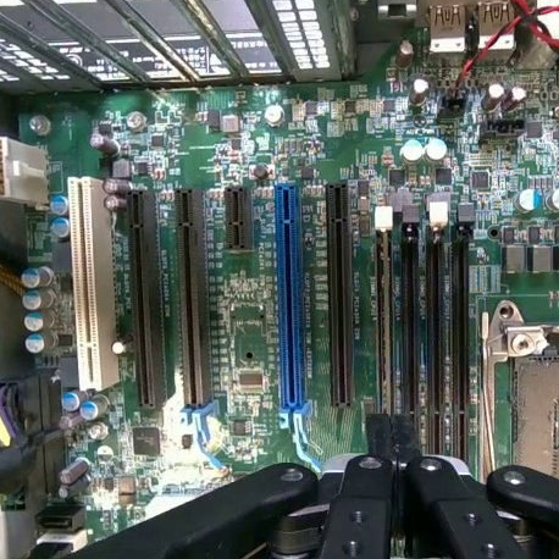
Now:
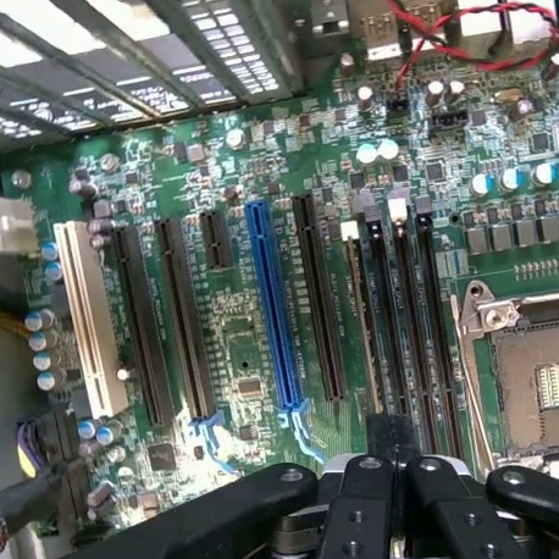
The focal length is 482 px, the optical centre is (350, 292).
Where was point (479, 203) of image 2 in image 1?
[521, 219]
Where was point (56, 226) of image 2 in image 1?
[70, 180]
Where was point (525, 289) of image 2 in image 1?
[557, 317]
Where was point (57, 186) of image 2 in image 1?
[78, 137]
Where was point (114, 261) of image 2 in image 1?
[126, 226]
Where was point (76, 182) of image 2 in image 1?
[98, 136]
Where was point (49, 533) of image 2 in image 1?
[14, 507]
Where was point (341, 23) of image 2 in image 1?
[408, 7]
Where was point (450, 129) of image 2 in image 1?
[503, 138]
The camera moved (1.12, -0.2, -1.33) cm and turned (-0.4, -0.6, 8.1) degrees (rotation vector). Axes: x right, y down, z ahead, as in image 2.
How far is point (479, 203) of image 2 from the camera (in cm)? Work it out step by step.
Same point in image 1: (521, 219)
Lens distortion: small
With the camera's turn undone = (521, 219) rotated by (0.4, 0.6, -8.1) degrees = (515, 191)
Shift in x = 515 - 479 = 36 px
Pixels from centre = 515 - 350 = 165 px
Depth = (focal length * move right - pixels from centre * move ahead) / shift = (482 * 1.12 - 165 * (-1.33)) / 36 = (539.84 - (-219.45)) / 36 = 759.29 / 36 = 21.1 cm
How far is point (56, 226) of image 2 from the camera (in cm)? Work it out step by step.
Same point in image 1: (70, 180)
Lens distortion: small
With the camera's turn undone = (70, 180) rotated by (0.4, 0.6, -8.1) degrees = (63, 217)
Shift in y = 217 - 226 = -9 px, too small to triangulate
Estimated depth ~ 19.9 cm
